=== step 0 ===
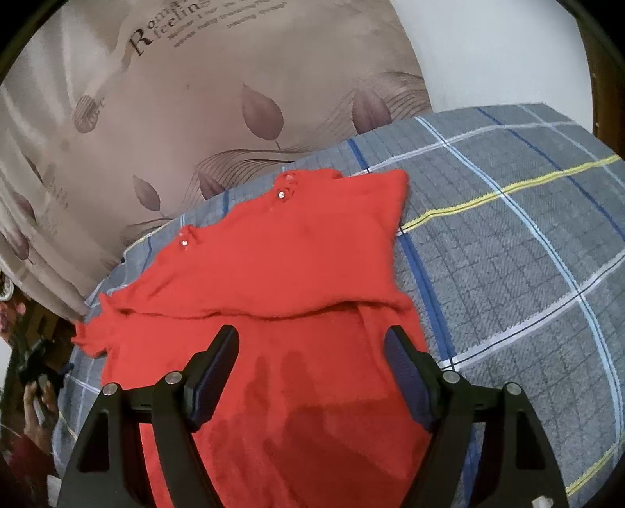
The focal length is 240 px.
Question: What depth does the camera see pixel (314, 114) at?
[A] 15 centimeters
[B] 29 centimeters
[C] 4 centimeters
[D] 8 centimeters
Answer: B

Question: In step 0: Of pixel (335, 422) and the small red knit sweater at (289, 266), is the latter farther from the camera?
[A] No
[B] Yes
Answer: B

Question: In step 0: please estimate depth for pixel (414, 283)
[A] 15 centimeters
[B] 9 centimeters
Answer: A

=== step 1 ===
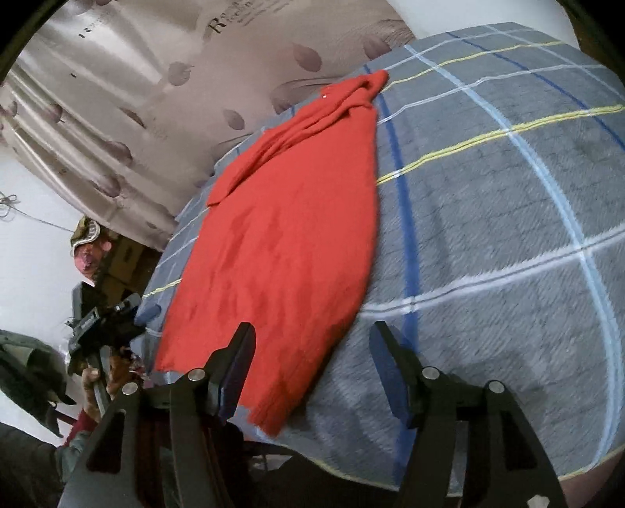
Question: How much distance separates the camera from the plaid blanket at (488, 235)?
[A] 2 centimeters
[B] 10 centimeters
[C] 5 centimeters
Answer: B

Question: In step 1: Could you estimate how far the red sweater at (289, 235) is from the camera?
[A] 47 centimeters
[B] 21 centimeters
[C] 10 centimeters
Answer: B

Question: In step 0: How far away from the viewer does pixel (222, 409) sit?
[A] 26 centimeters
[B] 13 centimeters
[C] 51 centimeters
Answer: B

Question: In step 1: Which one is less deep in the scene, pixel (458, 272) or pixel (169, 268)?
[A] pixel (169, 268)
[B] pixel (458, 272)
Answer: B

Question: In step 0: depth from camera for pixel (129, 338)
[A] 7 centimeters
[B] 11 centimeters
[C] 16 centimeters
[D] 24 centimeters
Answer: D

